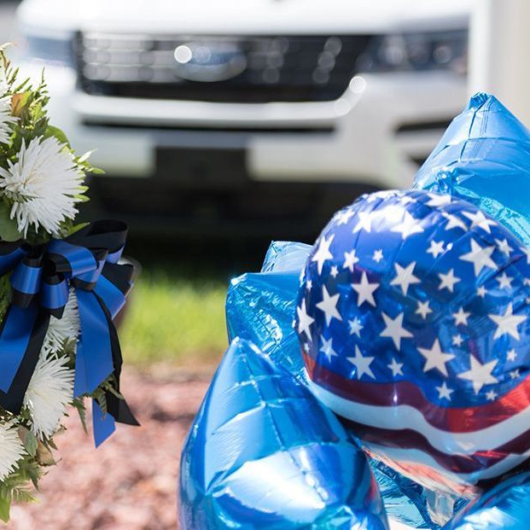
Prompt: From this vantage point, how far off is the blue foil balloon at pixel <270, 305> (centimeters)?
Response: 295

